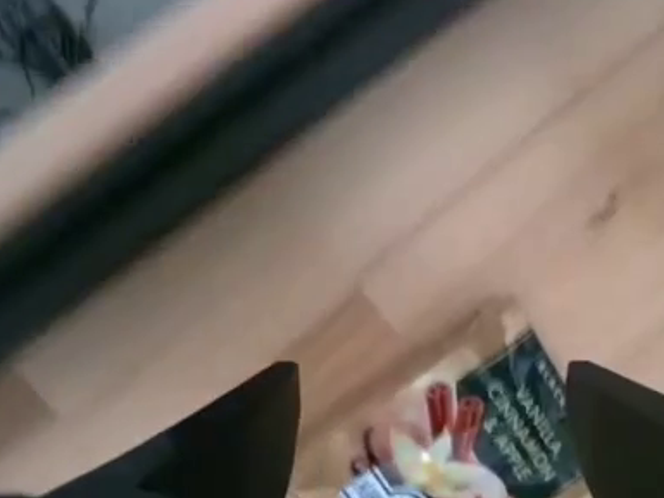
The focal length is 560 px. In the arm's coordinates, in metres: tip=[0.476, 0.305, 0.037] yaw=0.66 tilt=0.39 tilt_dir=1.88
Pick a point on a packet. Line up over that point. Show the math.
Packet: pixel (440, 488)
Where the gripper would land: (404, 367)
Error right in the picture ~ 0.010 m
Error up in the picture ~ -0.032 m
Picture right, in the arm's axes = (cos(yaw), sin(yaw)) = (cos(0.66), sin(0.66)) = (0.790, 0.613)
Picture up, in the arm's axes = (-sin(yaw), cos(yaw)) = (-0.613, 0.790)
Move = error right * picture right + error up * picture up = 0.010 * (0.790, 0.613) + (-0.032) * (-0.613, 0.790) = (0.028, -0.019) m
New position = tip + move = (0.476, 0.305) + (0.028, -0.019) = (0.504, 0.286) m
Length of the move = sqrt(0.028**2 + (-0.019)**2) = 0.034 m
Already lined up (within 0.02 m)? 0.034 >= 0.02, so no
